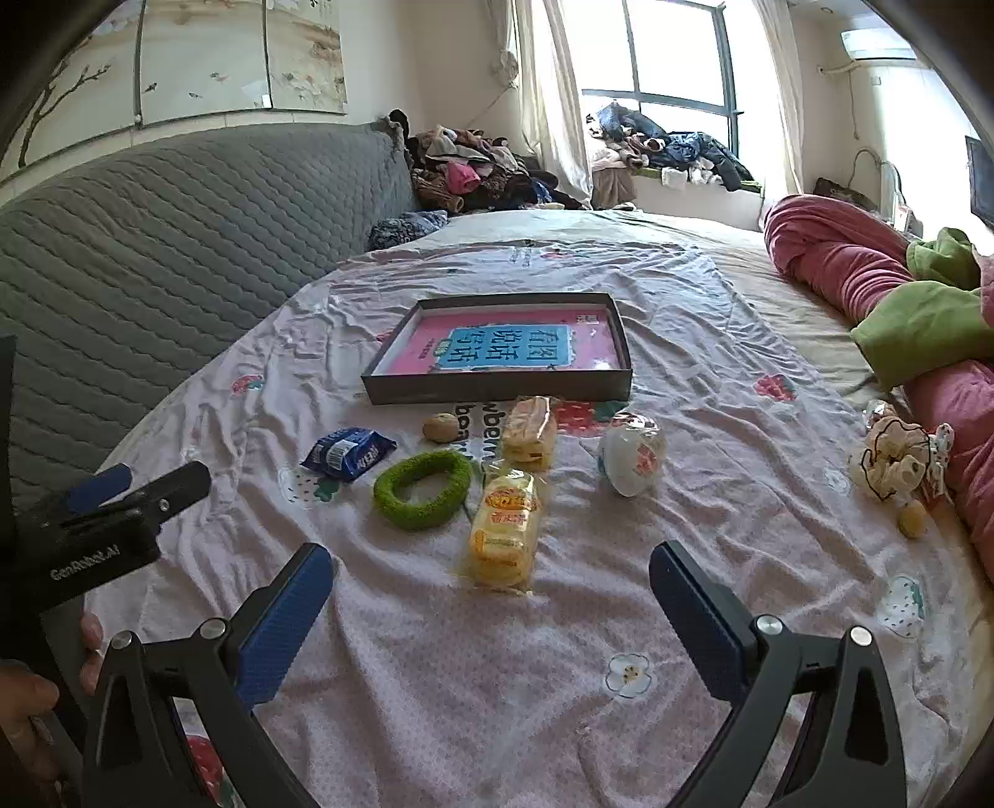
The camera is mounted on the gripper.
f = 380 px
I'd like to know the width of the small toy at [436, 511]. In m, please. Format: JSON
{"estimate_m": 0.075}
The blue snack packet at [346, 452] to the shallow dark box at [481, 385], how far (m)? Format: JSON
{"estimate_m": 0.157}
